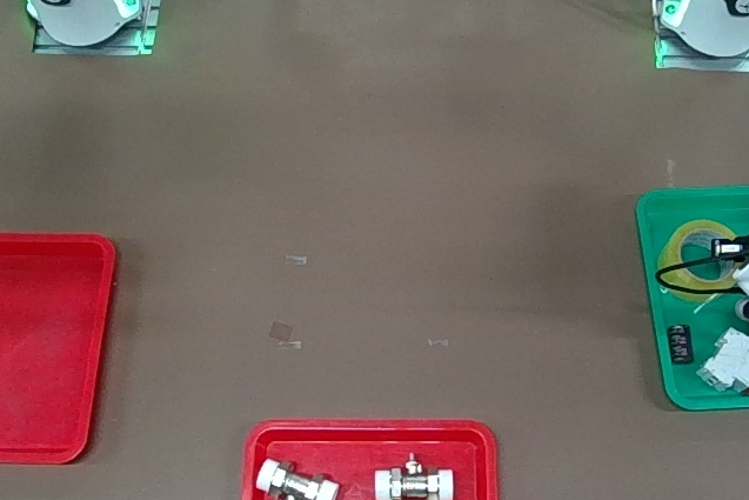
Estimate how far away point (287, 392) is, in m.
1.08
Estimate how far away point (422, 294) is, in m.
1.13
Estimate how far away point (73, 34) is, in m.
1.25
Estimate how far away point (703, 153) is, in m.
1.20
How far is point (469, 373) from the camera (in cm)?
109.0
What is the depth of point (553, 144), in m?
1.21
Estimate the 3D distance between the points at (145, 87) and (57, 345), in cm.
44.3
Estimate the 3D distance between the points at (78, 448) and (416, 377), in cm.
47.3
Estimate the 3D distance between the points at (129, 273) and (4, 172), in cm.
27.2
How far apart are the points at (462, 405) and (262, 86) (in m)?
0.61
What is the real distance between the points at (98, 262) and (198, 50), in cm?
40.4
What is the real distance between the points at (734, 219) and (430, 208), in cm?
46.1
